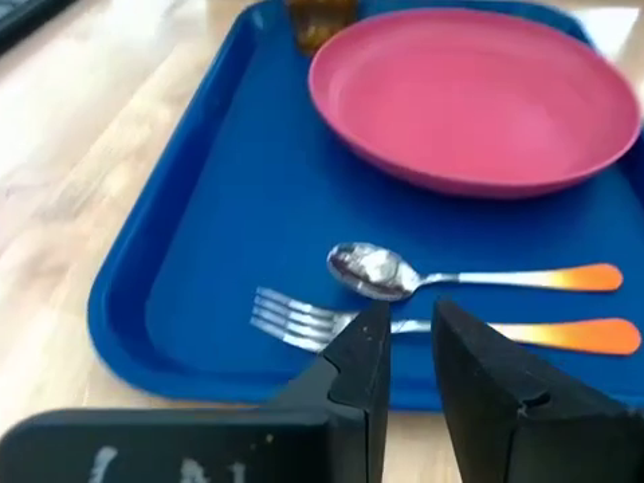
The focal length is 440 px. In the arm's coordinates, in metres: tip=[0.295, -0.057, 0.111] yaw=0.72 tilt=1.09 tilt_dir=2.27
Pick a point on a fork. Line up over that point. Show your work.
Fork: pixel (299, 322)
Spot straight below the gripper: (381, 462)
Error right in the image ≈ -0.044 m
Error up in the image ≈ 0.071 m
Image right, in the arm's axes = (cos(yaw), sin(yaw)) = (cos(0.72), sin(0.72)) = (0.752, 0.659)
Image up, in the arm's axes = (-sin(yaw), cos(yaw)) = (-0.659, 0.752)
Move = error right × image right + error up × image up = -0.044 × (0.752, 0.659) + 0.071 × (-0.659, 0.752) = (-0.080, 0.024) m
Target = tip + move = (0.295, -0.057) + (-0.080, 0.024) = (0.215, -0.033) m
Distance to move = √((-0.080)² + 0.024²) = 0.084 m
Already lined up (within 0.02 m)? 0.084 ≥ 0.02, so no
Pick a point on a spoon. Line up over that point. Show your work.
Spoon: pixel (364, 266)
Spot straight below the gripper: (381, 462)
Error right in the image ≈ -0.009 m
Error up in the image ≈ 0.099 m
Image right, in the arm's axes = (cos(yaw), sin(yaw)) = (cos(0.72), sin(0.72)) = (0.752, 0.659)
Image up, in the arm's axes = (-sin(yaw), cos(yaw)) = (-0.659, 0.752)
Move = error right × image right + error up × image up = -0.009 × (0.752, 0.659) + 0.099 × (-0.659, 0.752) = (-0.072, 0.069) m
Target = tip + move = (0.295, -0.057) + (-0.072, 0.069) = (0.223, 0.012) m
Distance to move = √((-0.072)² + 0.069²) = 0.100 m
Already lined up (within 0.02 m)? 0.100 ≥ 0.02, so no
